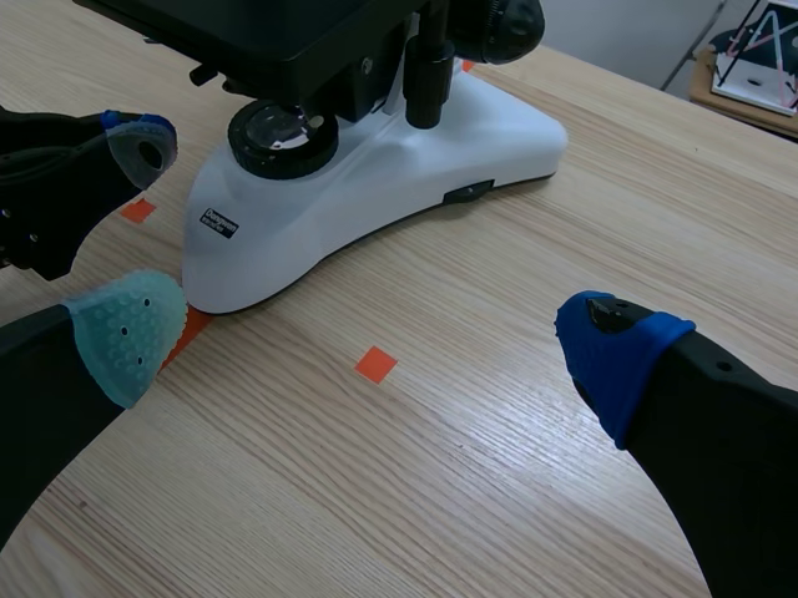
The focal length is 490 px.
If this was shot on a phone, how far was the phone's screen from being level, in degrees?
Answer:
31
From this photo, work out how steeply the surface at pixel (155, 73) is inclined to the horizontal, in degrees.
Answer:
0
